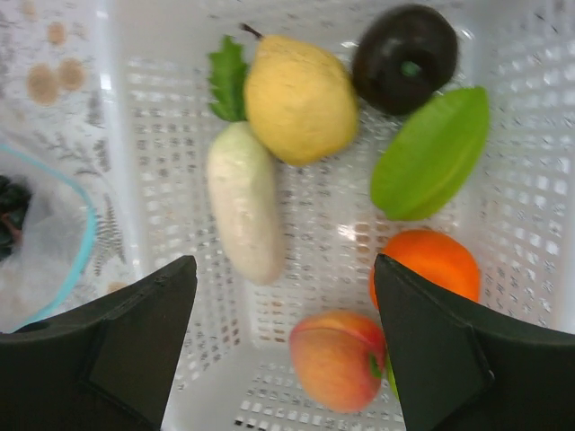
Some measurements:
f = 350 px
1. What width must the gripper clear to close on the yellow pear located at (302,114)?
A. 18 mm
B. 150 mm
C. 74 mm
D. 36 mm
C. 74 mm
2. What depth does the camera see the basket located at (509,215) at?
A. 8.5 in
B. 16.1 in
A. 8.5 in
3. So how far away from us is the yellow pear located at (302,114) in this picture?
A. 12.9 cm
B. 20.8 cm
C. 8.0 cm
B. 20.8 cm
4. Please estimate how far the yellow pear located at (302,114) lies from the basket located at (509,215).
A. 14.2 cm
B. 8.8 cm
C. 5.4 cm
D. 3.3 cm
A. 14.2 cm
